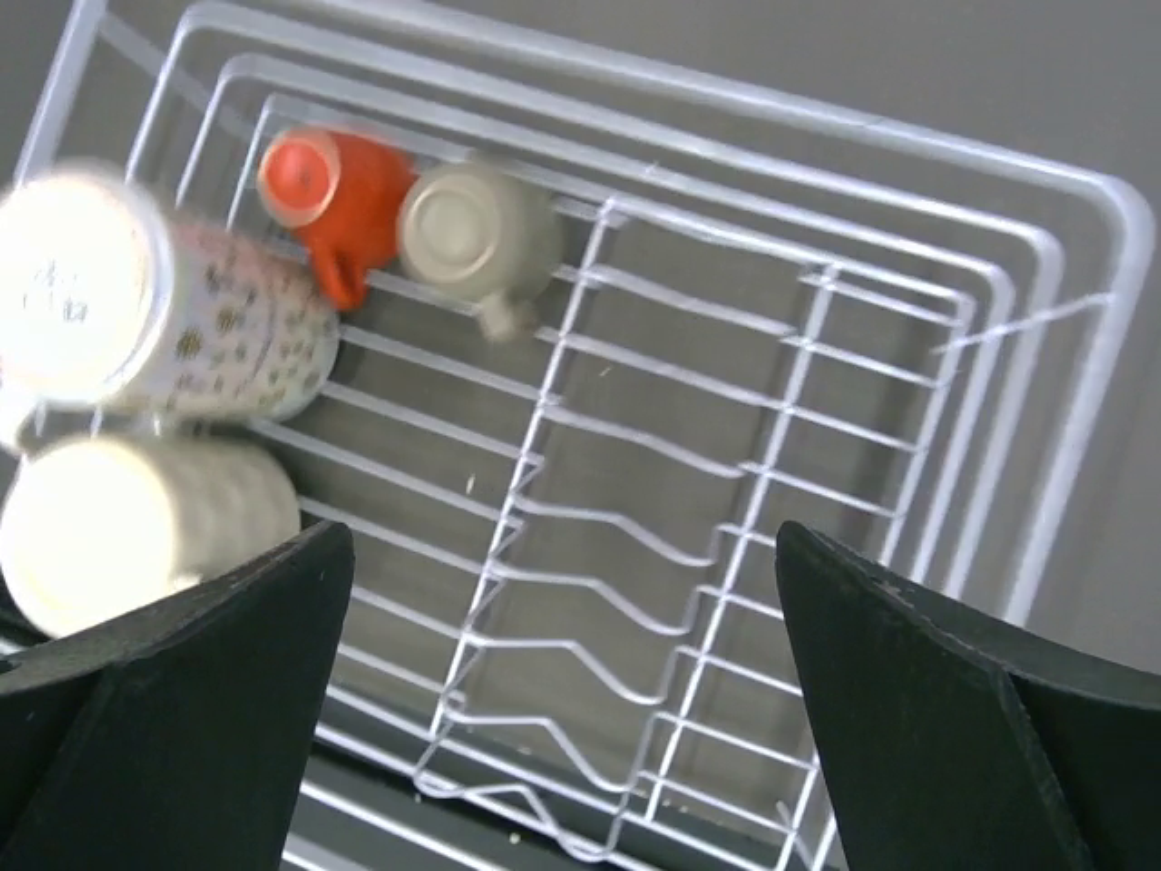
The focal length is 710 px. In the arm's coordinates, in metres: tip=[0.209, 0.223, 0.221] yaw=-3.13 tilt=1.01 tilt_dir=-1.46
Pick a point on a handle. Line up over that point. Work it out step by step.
Handle: at (340, 280)
Spot straight below the gripper: (630, 536)
Error right in the picture ≈ -0.133 m
Error up in the picture ≈ 0.118 m
Picture right, in the arm's axes = (cos(yaw), sin(yaw)) = (cos(-3.13), sin(-3.13)) = (-1.000, -0.012)
Picture up, in the arm's axes = (-sin(yaw), cos(yaw)) = (0.012, -1.000)
Move = error right * picture right + error up * picture up = -0.133 * (-1.000, -0.012) + 0.118 * (0.012, -1.000) = (0.134, -0.116) m
Goal = tip + move = (0.209, 0.223) + (0.134, -0.116) = (0.343, 0.107) m
Length of the move = sqrt(0.134^2 + (-0.116)^2) = 0.177 m
Lined up before the move (within 0.02 m)? 0.177 >= 0.02, so no
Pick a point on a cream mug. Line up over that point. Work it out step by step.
Cream mug: at (138, 307)
Spot straight below the gripper: (630, 536)
Error right in the picture ≈ -0.160 m
Error up in the picture ≈ 0.077 m
Picture right, in the arm's axes = (cos(yaw), sin(yaw)) = (cos(-3.13), sin(-3.13)) = (-1.000, -0.012)
Picture up, in the arm's axes = (-sin(yaw), cos(yaw)) = (0.012, -1.000)
Move = error right * picture right + error up * picture up = -0.160 * (-1.000, -0.012) + 0.077 * (0.012, -1.000) = (0.161, -0.075) m
Goal = tip + move = (0.209, 0.223) + (0.161, -0.075) = (0.370, 0.148) m
Length of the move = sqrt(0.161^2 + (-0.075)^2) = 0.178 m
Lined up before the move (within 0.02 m)? 0.178 >= 0.02, so no
